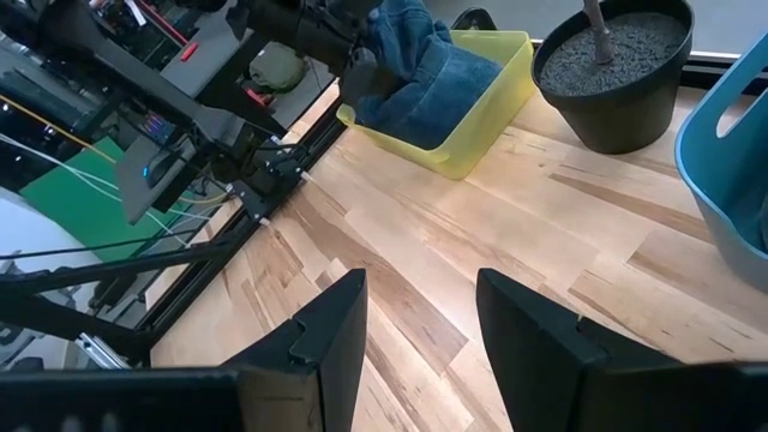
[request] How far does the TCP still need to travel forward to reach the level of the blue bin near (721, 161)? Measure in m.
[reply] Estimated 0.158 meters.
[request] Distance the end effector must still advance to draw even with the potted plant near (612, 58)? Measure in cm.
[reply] The potted plant near (612, 58) is 25.8 centimeters ahead.
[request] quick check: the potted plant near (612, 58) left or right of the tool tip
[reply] The potted plant near (612, 58)? right.
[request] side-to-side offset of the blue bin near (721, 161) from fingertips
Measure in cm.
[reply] For the blue bin near (721, 161): 20.8 centimeters to the right.
